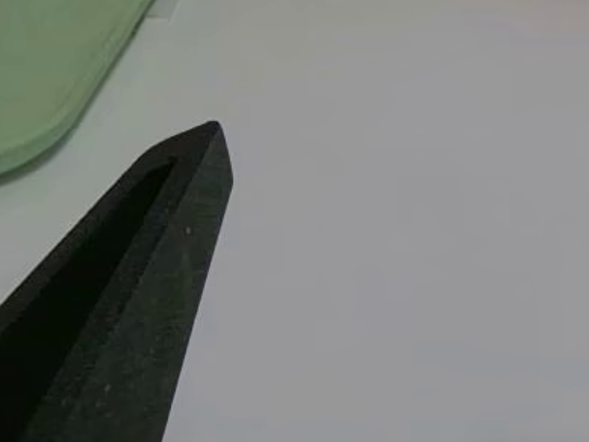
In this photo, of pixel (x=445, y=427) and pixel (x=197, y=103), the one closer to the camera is pixel (x=445, y=427).
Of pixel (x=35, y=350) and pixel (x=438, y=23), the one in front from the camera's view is pixel (x=35, y=350).
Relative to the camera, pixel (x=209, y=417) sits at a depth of 22.8 centimetres.
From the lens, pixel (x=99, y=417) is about 8.8 centimetres away.
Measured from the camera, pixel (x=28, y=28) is 33.6 centimetres away.
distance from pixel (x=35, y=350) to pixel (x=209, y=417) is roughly 14.2 centimetres
